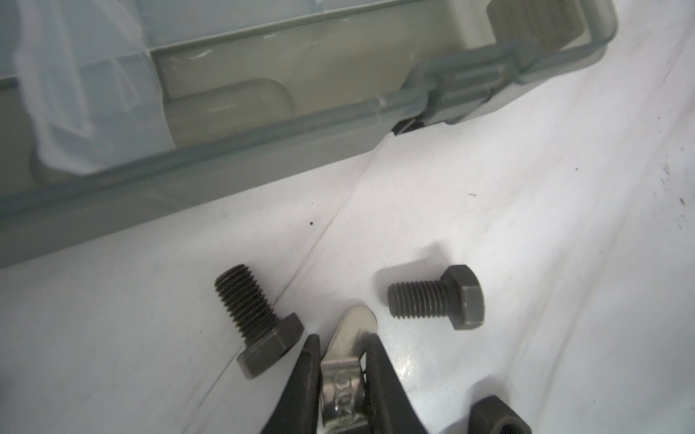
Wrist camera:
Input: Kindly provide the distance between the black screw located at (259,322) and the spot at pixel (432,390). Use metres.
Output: 0.080 m
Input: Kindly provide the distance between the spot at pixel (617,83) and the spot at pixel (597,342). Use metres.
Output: 0.131 m
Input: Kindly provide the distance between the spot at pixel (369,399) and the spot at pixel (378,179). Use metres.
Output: 0.075 m
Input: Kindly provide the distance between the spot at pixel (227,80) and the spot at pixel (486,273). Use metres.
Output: 0.140 m
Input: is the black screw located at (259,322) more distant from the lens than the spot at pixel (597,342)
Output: No
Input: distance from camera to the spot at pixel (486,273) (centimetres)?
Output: 11.3 cm
